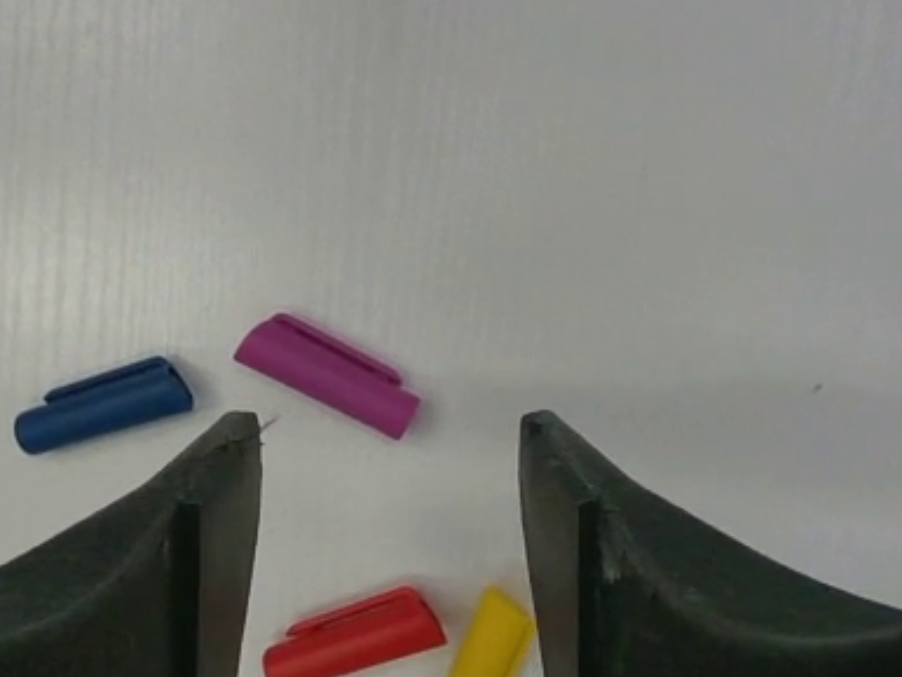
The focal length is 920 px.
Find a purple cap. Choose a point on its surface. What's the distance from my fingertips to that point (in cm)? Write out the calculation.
Where the fingertips would meet: at (388, 431), depth ≈ 15.0 cm
Purple cap: at (326, 375), depth ≈ 20.4 cm
Forward = object depth − fingertip depth = 20.4 − 15.0 = 5.4 cm
Right of the fingertips ≈ -1.4 cm
Down from the fingertips ≈ -0.6 cm
Straight-line distance = √(forward² + right² + down²) = √(5.4² + (-1.4)² + (-0.6)²) = 5.6 cm
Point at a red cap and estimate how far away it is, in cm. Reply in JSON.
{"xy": [357, 638], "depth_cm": 20.6}
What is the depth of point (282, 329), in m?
0.207
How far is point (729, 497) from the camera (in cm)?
20.4
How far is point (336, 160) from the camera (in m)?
0.210
